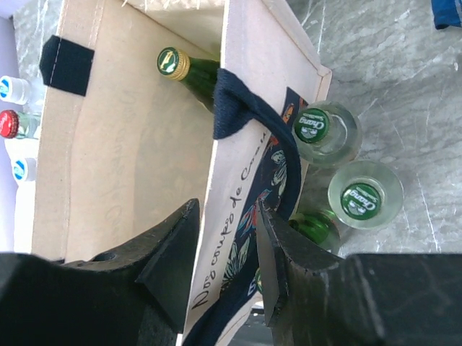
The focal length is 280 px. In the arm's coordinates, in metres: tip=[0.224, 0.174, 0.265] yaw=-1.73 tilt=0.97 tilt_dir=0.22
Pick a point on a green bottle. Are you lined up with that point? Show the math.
Green bottle: pixel (196, 73)
Going straight down, the gripper lands at: (301, 190)
Gap right in the picture ≈ -0.090 m
Gap up in the picture ≈ 0.113 m
Picture right, in the arm's axes = (cos(yaw), sin(yaw)) = (cos(-1.73), sin(-1.73)) = (-0.159, -0.987)
Picture up, in the arm's axes = (-sin(yaw), cos(yaw)) = (0.987, -0.159)
Move = gap right · picture right + gap up · picture up = -0.090 · (-0.159, -0.987) + 0.113 · (0.987, -0.159) = (0.126, 0.071) m
Goal = tip + move = (0.224, 0.174) + (0.126, 0.071) = (0.350, 0.245) m
Length of the move = √(0.126² + 0.071²) = 0.145 m
Lined up (within 0.02 m)? 0.145 ≥ 0.02, so no
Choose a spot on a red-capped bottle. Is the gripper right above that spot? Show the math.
Red-capped bottle: pixel (19, 125)
Going straight down, the gripper lands at: (301, 190)
Gap right in the picture ≈ -0.239 m
Gap up in the picture ≈ 0.063 m
Picture right, in the arm's axes = (cos(yaw), sin(yaw)) = (cos(-1.73), sin(-1.73)) = (-0.159, -0.987)
Picture up, in the arm's axes = (-sin(yaw), cos(yaw)) = (0.987, -0.159)
Move = gap right · picture right + gap up · picture up = -0.239 · (-0.159, -0.987) + 0.063 · (0.987, -0.159) = (0.100, 0.226) m
Goal = tip + move = (0.224, 0.174) + (0.100, 0.226) = (0.324, 0.400) m
Length of the move = √(0.100² + 0.226²) = 0.247 m
Lined up (within 0.02 m)? 0.247 ≥ 0.02, so no
